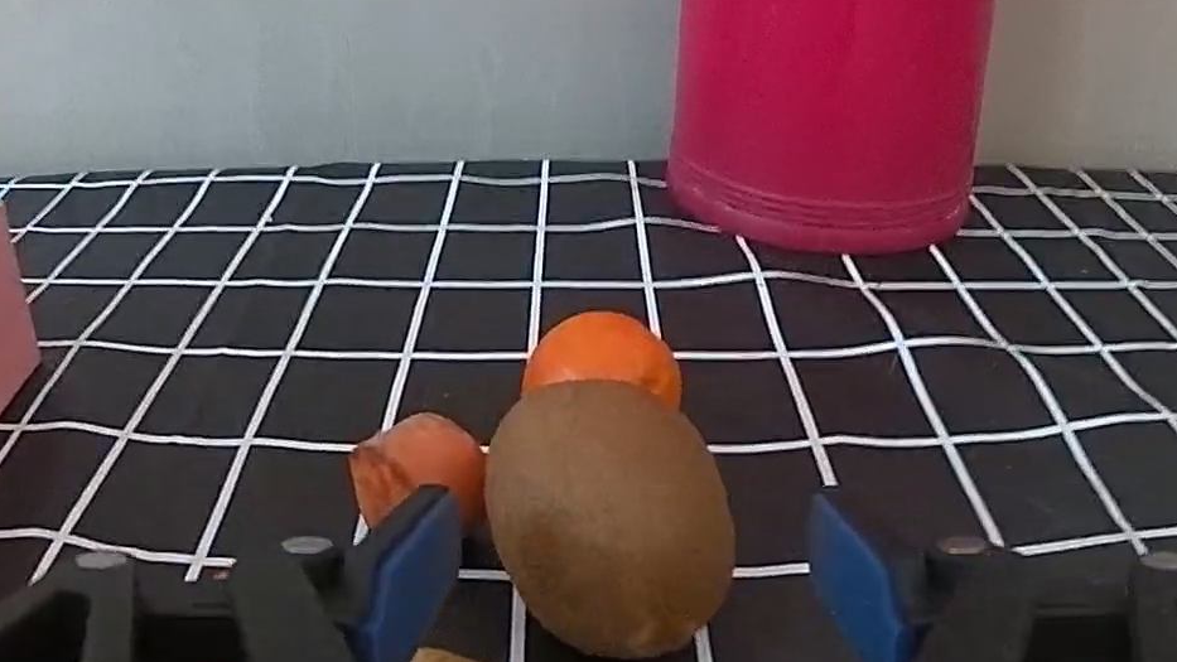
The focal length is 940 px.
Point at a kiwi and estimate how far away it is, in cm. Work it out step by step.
Location: (608, 510)
Endpoints: (497, 547), (724, 490)
Apparent size = sqrt((724 - 497)**2 + (547 - 490)**2) = 234 px
Real size ~ 4.5 cm
Depth = focal length * real size / apparent size = 940 * 4.5 / 234 = 18.1 cm
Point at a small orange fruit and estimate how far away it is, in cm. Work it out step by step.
Location: (601, 344)
Endpoints: (535, 349), (676, 363)
Apparent size = sqrt((676 - 535)**2 + (363 - 349)**2) = 142 px
Real size ~ 3.4 cm
Depth = focal length * real size / apparent size = 940 * 3.4 / 142 = 22.5 cm
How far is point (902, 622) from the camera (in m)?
0.088
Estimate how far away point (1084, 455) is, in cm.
24.3
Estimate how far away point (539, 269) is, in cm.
33.5
